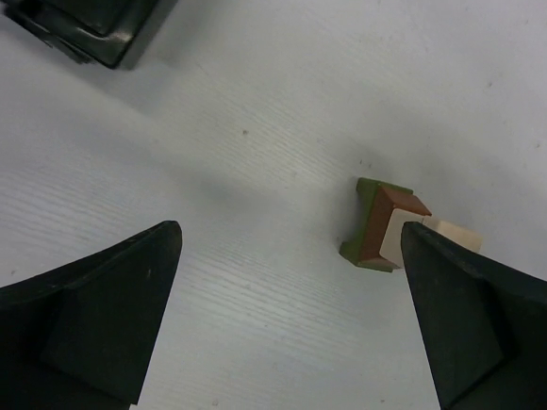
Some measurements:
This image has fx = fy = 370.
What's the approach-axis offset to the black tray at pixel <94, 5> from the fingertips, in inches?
Close to 2.7 inches.

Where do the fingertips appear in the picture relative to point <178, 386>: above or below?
In the picture, the fingertips are above point <178, 386>.

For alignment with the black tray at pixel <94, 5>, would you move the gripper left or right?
It's left for the black tray at pixel <94, 5>.

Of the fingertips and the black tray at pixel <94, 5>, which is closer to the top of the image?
The black tray at pixel <94, 5> is nearer the top of the image than the fingertips.

